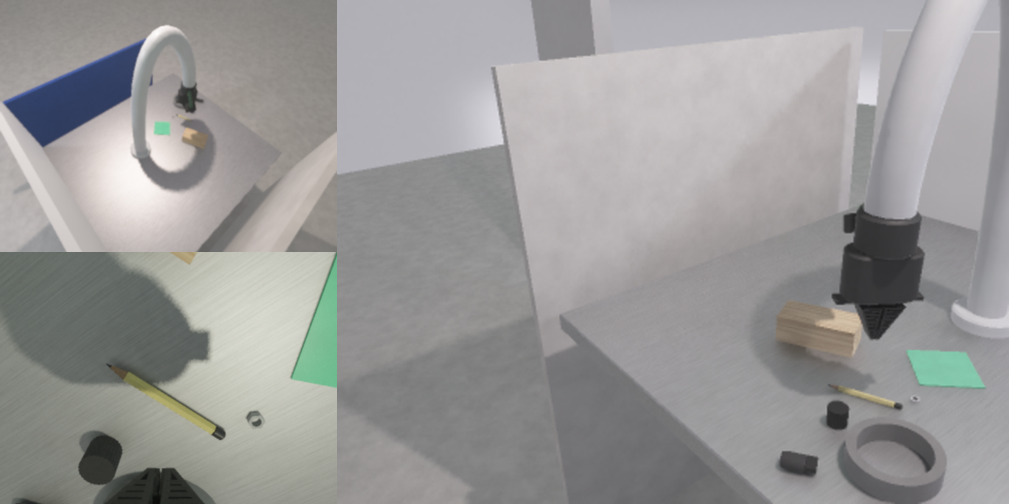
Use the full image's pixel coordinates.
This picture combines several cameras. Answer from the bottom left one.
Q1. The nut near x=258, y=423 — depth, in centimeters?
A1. approximately 19.9 centimeters

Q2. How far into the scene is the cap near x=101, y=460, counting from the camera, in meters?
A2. approximately 0.194 meters

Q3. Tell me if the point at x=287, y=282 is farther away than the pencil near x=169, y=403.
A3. no

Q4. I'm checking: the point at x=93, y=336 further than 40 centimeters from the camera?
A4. no

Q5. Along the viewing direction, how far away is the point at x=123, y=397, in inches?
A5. approximately 7.9 inches

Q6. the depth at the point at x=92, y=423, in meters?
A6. approximately 0.211 meters

